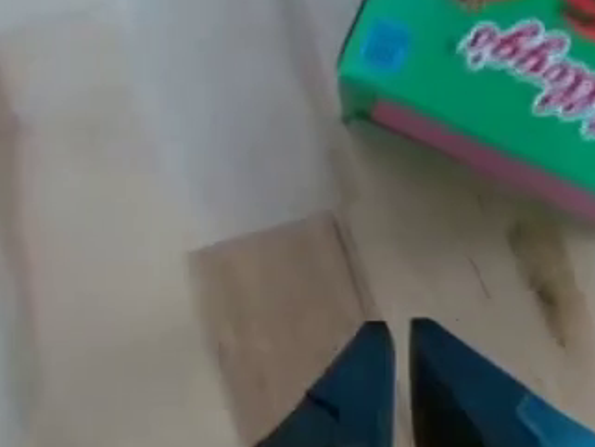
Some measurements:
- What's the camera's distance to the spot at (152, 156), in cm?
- 14.8 cm.
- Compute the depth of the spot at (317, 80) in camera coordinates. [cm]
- The depth is 14.4 cm.
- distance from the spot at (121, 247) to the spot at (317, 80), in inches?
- Around 2.4 in.
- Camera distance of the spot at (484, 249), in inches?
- Maybe 5.5 in.
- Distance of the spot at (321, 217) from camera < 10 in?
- Yes
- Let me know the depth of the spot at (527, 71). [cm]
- Depth: 9.9 cm.
